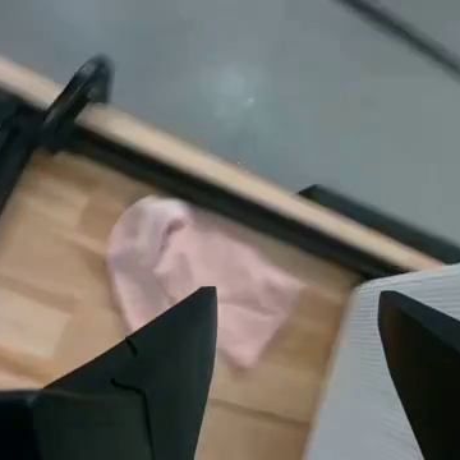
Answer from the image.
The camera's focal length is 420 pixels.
How far from the camera would you say the pink cloth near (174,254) is?

As far as I can tell, the pink cloth is 32.1 centimetres from the camera.

Which way, and how far, should the hand shift sideways to be centered on the pink cloth?

The horizontal offset in the image from the tool tip to the pink cloth is 7.8 centimetres left.

